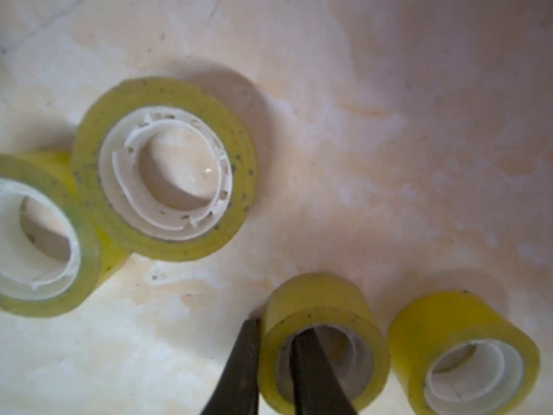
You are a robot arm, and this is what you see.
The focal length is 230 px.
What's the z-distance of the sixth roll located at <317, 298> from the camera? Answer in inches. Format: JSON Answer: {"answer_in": 3.2}
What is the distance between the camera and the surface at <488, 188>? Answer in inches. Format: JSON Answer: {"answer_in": 3.5}
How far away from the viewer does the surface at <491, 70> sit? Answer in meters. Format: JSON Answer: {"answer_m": 0.078}
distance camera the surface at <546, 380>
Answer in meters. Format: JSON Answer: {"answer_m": 0.116}
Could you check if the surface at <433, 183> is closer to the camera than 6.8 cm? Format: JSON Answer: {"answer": false}
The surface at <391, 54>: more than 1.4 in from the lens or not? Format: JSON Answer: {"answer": true}
